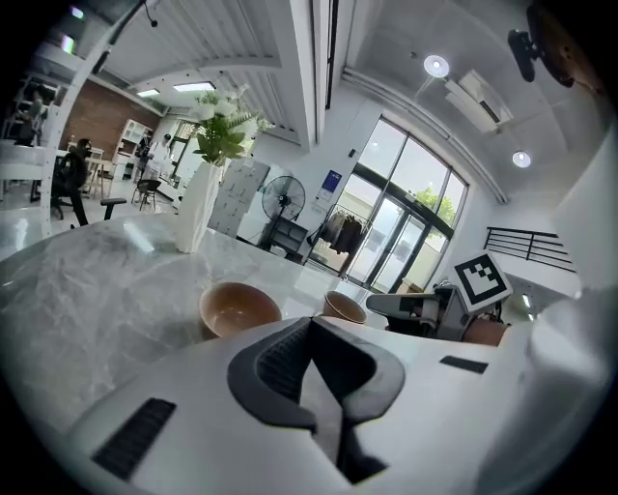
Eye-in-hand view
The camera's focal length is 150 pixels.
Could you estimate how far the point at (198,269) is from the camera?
Around 0.9 feet

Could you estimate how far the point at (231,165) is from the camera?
Around 9.0 feet

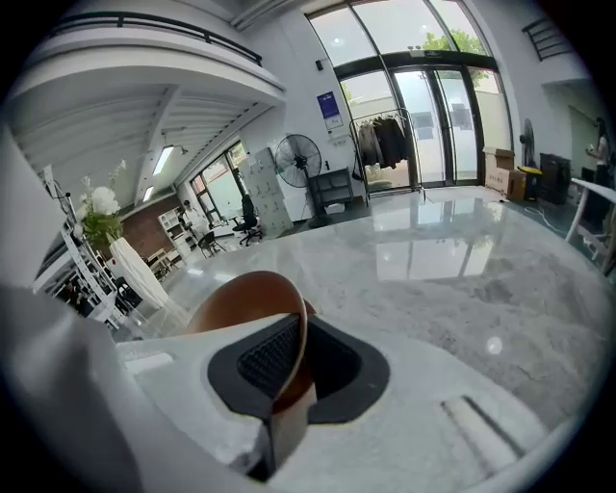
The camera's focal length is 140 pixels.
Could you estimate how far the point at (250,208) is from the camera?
Around 11.9 feet

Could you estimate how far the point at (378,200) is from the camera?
Around 8.5 feet

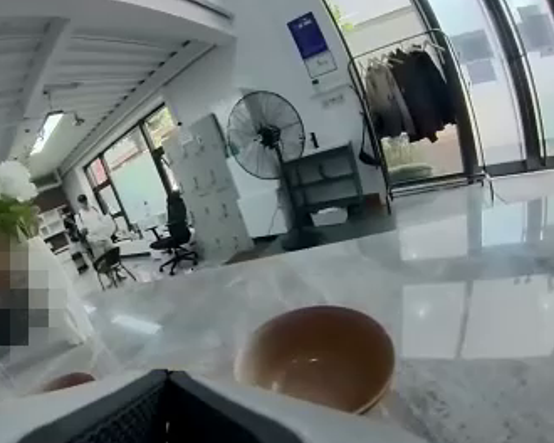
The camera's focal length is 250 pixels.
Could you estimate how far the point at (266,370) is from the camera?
Around 0.7 feet

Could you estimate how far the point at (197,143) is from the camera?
Around 10.0 feet

